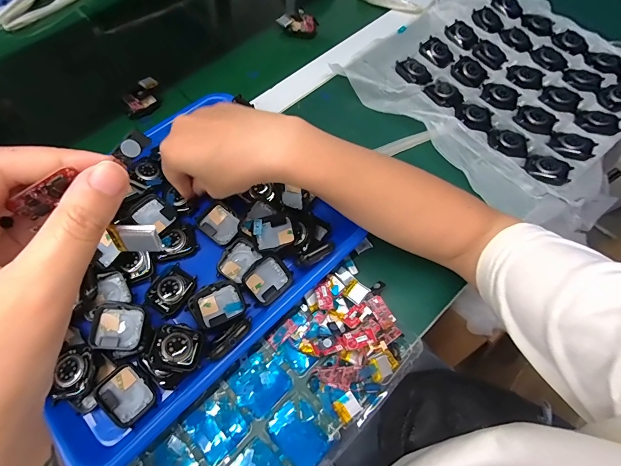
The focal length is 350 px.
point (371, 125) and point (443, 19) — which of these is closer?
point (371, 125)

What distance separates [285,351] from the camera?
12.74 inches

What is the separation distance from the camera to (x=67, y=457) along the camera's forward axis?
240mm

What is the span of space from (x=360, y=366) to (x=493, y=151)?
11.56 inches

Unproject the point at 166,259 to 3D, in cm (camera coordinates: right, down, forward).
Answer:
(-14.0, 2.5, 32.9)

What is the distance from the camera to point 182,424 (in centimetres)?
28.7

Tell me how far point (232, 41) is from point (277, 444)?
6.967 feet

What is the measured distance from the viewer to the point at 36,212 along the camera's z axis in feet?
0.409

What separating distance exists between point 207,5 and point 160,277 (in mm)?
1945

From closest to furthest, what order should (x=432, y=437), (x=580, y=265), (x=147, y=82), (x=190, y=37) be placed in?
(x=580, y=265), (x=432, y=437), (x=147, y=82), (x=190, y=37)

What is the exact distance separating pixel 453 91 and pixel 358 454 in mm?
474

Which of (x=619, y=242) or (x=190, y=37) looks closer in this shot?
(x=619, y=242)

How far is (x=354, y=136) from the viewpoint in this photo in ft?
1.528

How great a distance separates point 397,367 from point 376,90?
1.075 feet

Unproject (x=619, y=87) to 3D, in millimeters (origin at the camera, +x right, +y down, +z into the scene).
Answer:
(372, -178, 475)

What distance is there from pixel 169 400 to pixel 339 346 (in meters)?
0.152

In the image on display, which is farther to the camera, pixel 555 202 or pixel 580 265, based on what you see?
pixel 555 202

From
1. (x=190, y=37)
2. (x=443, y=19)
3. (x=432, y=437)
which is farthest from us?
(x=190, y=37)

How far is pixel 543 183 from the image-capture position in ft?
1.365

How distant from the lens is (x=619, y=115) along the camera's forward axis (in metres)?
0.459

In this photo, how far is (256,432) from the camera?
291 mm

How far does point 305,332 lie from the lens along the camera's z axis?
1.074 ft

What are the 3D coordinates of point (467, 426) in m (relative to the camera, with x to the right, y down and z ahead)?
(0.163, 0.204, 0.393)
